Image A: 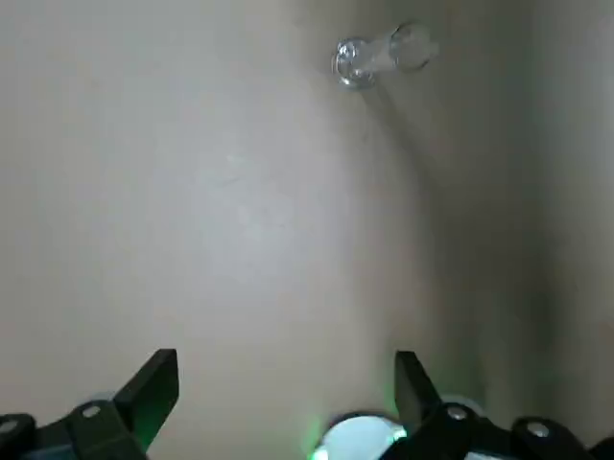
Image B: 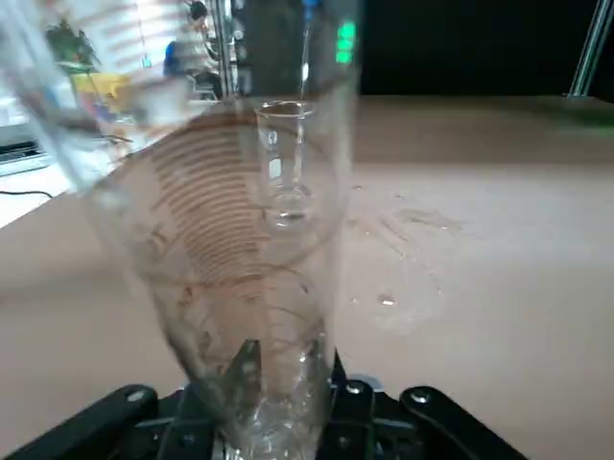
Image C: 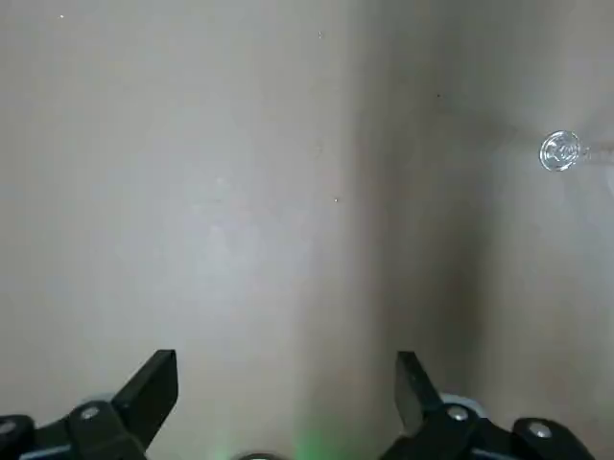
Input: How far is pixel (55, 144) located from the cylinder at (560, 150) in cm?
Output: 76.5 cm
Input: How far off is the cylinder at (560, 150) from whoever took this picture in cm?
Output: 56.7 cm
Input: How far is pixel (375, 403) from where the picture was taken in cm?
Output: 66.7 cm
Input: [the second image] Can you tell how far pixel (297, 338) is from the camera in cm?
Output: 15.2 cm
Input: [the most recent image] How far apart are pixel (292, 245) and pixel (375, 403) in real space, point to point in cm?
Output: 33.1 cm
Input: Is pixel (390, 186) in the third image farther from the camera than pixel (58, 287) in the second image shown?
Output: yes
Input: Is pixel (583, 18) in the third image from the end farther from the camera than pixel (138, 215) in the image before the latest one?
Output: yes
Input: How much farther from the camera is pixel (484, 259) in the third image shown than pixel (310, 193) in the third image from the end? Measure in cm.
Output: 8.2 cm
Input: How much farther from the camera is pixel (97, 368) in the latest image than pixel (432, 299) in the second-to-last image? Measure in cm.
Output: 34.4 cm
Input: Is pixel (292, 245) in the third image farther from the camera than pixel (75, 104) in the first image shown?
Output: yes
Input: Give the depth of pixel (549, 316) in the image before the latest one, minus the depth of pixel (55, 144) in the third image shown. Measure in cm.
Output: -27.6 cm
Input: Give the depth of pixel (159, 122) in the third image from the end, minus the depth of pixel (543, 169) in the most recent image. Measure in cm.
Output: -9.1 cm
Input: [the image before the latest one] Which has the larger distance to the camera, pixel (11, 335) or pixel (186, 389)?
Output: pixel (11, 335)
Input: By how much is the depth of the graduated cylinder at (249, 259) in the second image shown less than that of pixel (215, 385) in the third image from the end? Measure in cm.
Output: 46.5 cm
